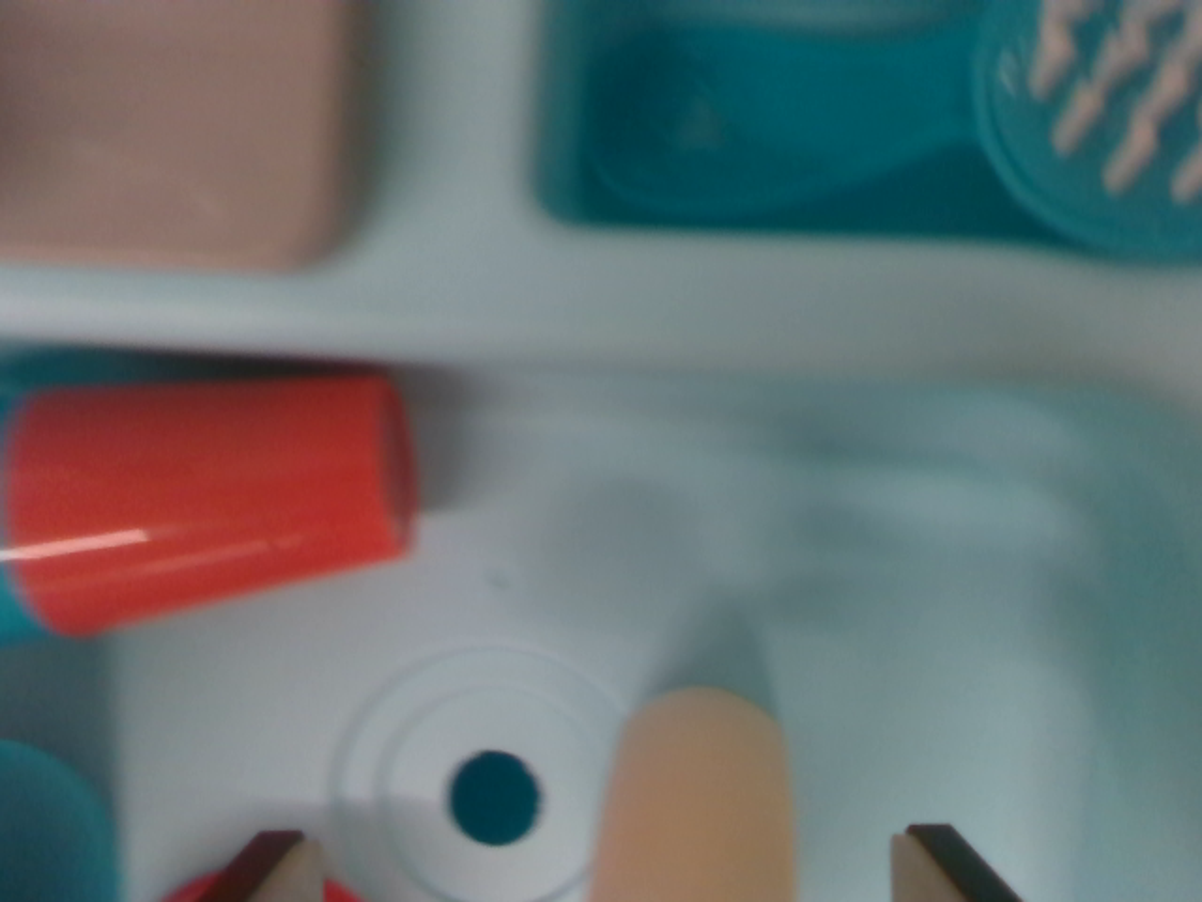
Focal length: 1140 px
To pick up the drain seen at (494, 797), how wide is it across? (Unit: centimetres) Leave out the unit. 1.7
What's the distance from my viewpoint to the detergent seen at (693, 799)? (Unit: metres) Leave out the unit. 0.160
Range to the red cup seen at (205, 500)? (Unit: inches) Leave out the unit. 6.8
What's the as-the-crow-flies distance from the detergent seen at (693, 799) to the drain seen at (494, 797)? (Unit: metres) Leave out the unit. 0.064
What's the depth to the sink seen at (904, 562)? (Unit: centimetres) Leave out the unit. 20.1
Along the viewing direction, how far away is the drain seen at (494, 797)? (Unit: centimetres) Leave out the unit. 21.3
